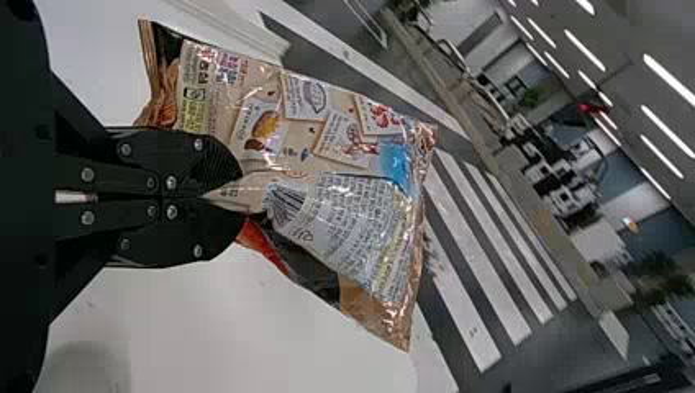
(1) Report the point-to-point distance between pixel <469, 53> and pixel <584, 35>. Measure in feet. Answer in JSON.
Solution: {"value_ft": 24.6}
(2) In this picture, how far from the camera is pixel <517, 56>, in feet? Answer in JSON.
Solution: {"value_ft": 47.4}
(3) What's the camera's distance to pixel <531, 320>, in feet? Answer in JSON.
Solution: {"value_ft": 10.8}
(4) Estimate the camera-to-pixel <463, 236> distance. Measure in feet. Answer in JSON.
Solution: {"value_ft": 10.7}
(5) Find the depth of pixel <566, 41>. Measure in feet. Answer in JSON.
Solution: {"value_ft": 27.7}
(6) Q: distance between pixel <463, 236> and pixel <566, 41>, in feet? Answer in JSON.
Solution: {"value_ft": 25.5}
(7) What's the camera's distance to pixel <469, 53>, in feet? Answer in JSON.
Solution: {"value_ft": 45.9}
